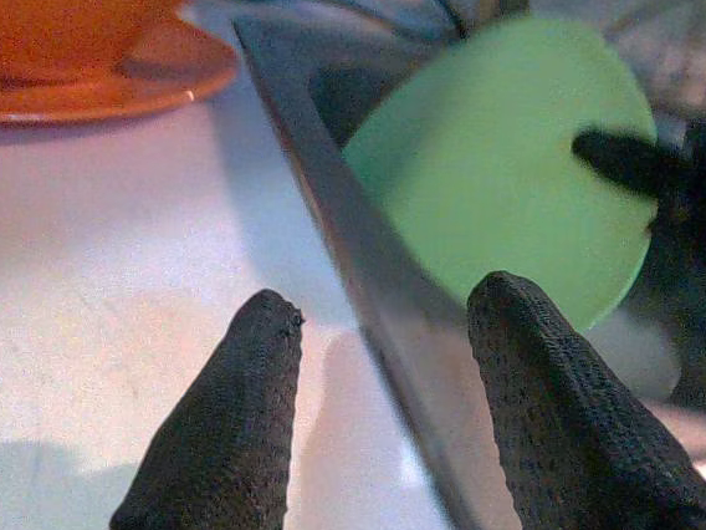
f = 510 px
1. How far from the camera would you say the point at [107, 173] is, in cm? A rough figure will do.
around 19 cm
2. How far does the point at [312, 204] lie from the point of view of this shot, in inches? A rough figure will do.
around 9 in
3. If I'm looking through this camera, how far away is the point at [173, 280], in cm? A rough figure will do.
around 16 cm
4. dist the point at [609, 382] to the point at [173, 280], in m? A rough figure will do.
around 0.13 m
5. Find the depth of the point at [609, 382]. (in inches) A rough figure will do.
around 3 in
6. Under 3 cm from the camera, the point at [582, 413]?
no
